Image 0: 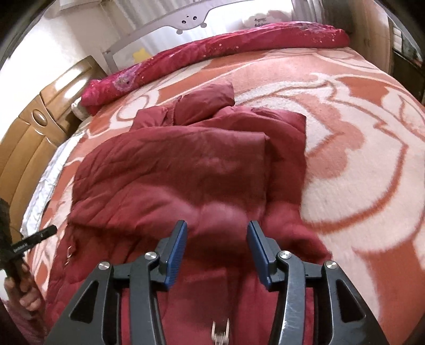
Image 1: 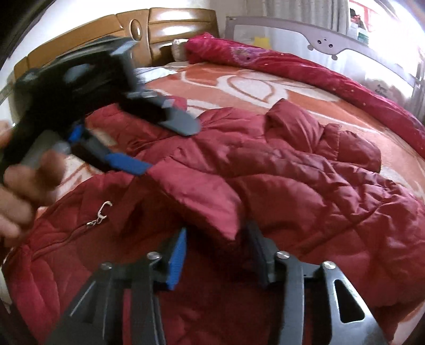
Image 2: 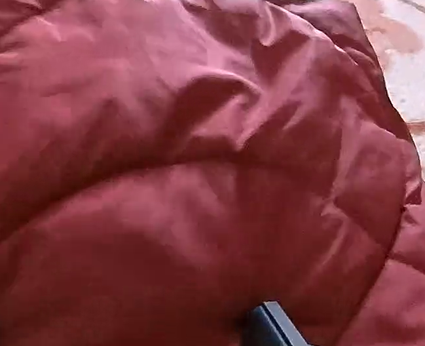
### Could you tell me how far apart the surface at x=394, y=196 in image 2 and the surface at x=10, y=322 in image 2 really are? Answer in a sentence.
A string stretched from the surface at x=394, y=196 in image 2 to the surface at x=10, y=322 in image 2 would measure 125 mm.

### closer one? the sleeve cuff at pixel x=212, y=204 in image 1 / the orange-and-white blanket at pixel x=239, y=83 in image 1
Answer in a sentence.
Between the sleeve cuff at pixel x=212, y=204 in image 1 and the orange-and-white blanket at pixel x=239, y=83 in image 1, the one more in the foreground is the sleeve cuff.

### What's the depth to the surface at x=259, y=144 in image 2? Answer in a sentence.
The surface at x=259, y=144 in image 2 lies at roughly 123 mm from the camera.

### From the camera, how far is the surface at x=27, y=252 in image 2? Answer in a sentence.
The distance between the lens and the surface at x=27, y=252 in image 2 is 93 mm.

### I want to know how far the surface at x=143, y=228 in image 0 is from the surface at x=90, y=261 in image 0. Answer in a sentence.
The straight-line distance between the surface at x=143, y=228 in image 0 and the surface at x=90, y=261 in image 0 is 140 mm.

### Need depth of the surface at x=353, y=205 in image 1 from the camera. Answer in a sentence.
The distance from the camera to the surface at x=353, y=205 in image 1 is 92 mm.

